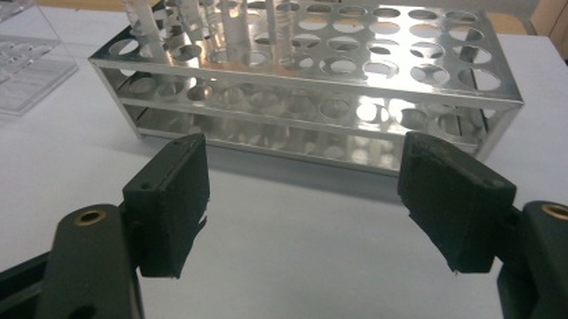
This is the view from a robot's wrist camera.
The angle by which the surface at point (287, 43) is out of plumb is 89°.
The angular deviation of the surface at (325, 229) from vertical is 90°.
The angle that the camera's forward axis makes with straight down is 41°.
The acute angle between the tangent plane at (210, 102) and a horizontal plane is 50°.
